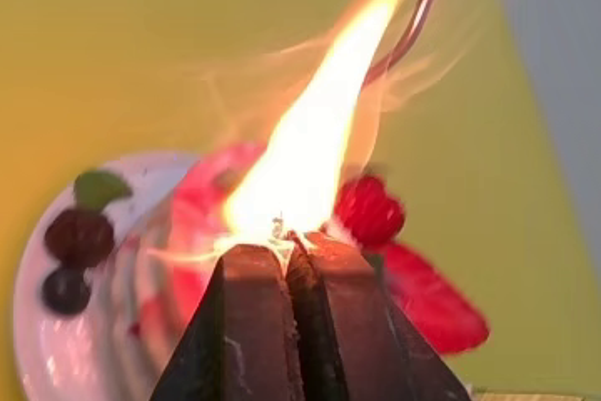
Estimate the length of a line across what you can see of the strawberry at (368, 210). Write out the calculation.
Actual size ≈ 1.4 cm
Opposite edges: (345, 229), (388, 195)
Apparent size = √((388 - 345)² + (229 - 195)²) = 55 px
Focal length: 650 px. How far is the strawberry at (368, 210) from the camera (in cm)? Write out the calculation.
Distance = focal length · actual size / apparent size = 650 · 1.4 / 55 = 16.5 cm
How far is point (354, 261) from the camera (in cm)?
8.4
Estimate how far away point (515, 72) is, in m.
0.432
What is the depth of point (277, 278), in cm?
8.0
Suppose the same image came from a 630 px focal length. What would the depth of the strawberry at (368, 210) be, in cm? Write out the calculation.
Distance = focal length · actual size / apparent size = 630 · 1.4 / 55 = 16.0 cm
